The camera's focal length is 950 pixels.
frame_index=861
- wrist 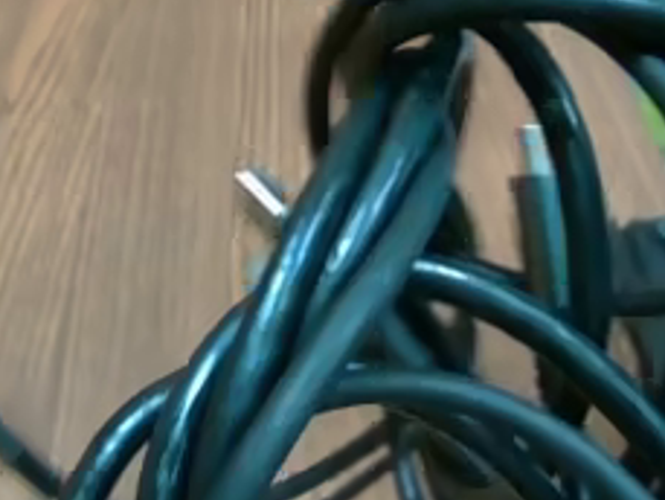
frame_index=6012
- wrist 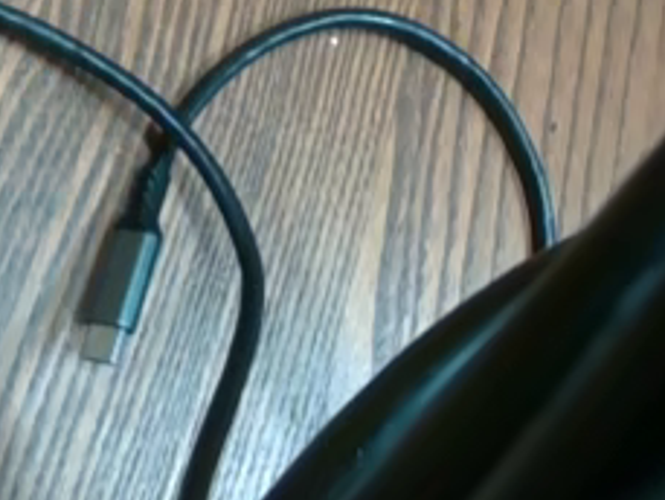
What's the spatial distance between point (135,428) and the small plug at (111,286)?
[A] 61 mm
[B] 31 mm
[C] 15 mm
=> [B] 31 mm
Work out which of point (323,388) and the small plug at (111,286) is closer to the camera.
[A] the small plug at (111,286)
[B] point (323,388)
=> [A] the small plug at (111,286)
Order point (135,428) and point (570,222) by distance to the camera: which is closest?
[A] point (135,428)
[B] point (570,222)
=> [A] point (135,428)
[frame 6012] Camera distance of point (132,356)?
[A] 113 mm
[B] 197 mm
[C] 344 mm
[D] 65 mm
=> [B] 197 mm
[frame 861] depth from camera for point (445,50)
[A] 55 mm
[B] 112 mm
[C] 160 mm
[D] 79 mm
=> [B] 112 mm
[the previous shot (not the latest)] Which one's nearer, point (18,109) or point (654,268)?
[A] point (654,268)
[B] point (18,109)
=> [A] point (654,268)
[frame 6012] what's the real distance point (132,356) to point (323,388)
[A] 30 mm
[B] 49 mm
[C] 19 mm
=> [B] 49 mm
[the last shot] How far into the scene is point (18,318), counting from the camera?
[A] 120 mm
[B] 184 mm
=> [B] 184 mm
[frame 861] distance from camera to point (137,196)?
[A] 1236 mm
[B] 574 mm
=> [B] 574 mm
